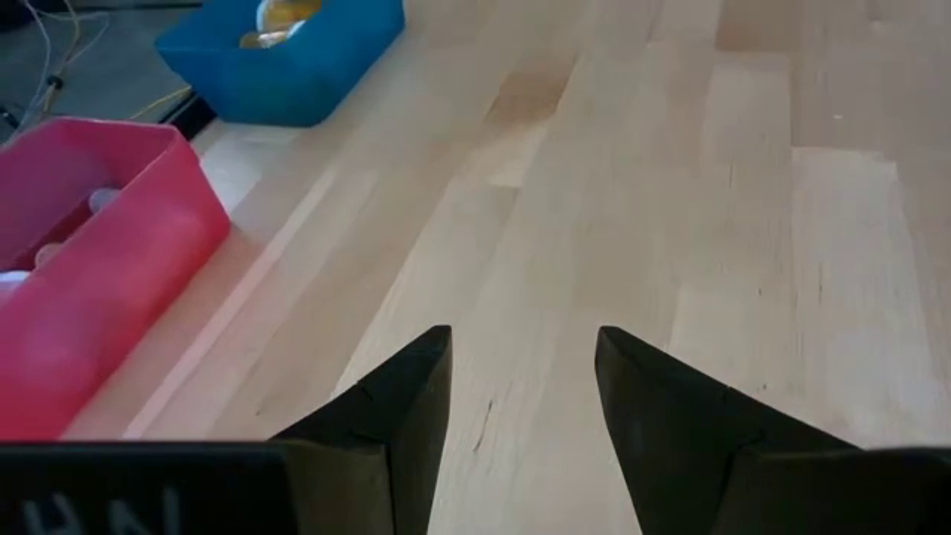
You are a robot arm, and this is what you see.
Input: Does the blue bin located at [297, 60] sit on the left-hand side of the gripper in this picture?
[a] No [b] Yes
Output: b
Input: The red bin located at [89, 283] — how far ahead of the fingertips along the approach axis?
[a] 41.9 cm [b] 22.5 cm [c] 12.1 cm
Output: c
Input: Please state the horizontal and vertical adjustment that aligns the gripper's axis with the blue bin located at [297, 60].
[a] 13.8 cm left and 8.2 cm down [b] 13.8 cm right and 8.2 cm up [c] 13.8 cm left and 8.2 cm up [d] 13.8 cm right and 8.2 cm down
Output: c
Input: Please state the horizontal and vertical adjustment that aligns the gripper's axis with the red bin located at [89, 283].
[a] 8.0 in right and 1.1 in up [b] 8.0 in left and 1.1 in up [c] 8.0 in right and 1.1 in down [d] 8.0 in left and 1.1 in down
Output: d
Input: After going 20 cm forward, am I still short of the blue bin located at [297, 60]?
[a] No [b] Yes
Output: b
